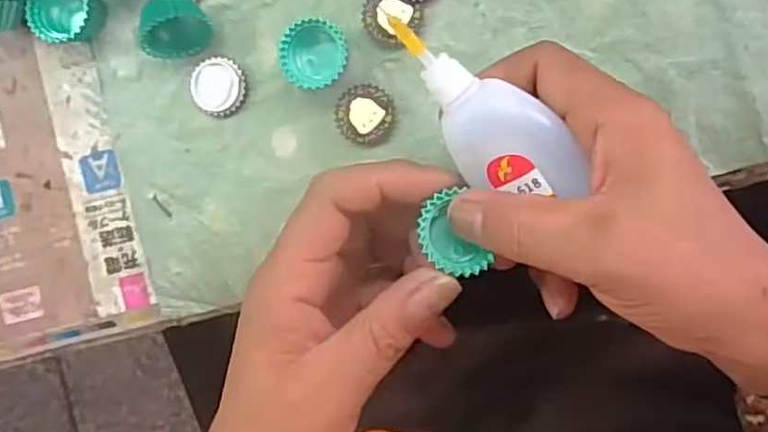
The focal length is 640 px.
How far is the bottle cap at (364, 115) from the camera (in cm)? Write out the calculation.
Endpoints: (364, 83), (364, 146)
Actual size ≈ 3.0 cm
Size in the image = 146 − 83 = 63 px
Depth = focal length × actual size ÷ size in the image = 640 × 3.0 ÷ 63 = 30.5 cm
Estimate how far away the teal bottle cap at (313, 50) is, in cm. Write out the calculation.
Endpoints: (313, 17), (313, 91)
Actual size ≈ 3.5 cm
Size in the image = 91 − 17 = 74 px
Depth = focal length × actual size ÷ size in the image = 640 × 3.5 ÷ 74 = 30.3 cm
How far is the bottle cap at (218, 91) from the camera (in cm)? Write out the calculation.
Endpoints: (218, 56), (218, 118)
Actual size ≈ 3.0 cm
Size in the image = 118 − 56 = 62 px
Depth = focal length × actual size ÷ size in the image = 640 × 3.0 ÷ 62 = 31.0 cm
